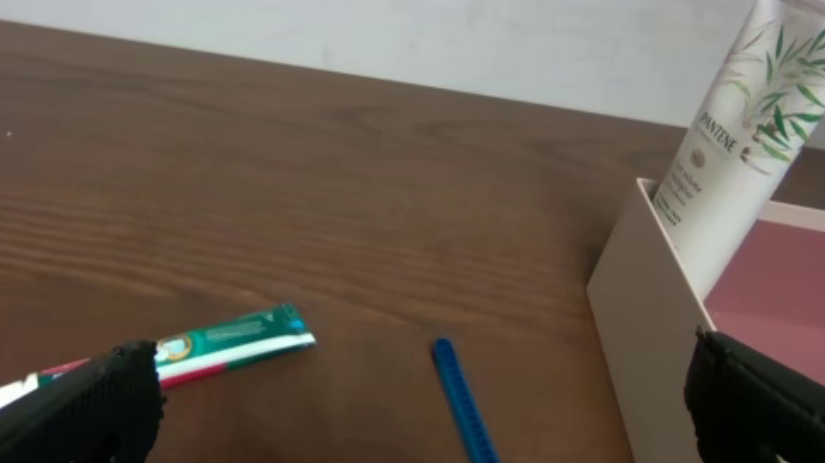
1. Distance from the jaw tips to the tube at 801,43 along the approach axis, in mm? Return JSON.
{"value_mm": 163}
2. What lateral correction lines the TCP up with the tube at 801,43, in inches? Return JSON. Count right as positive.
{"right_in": 6.5}
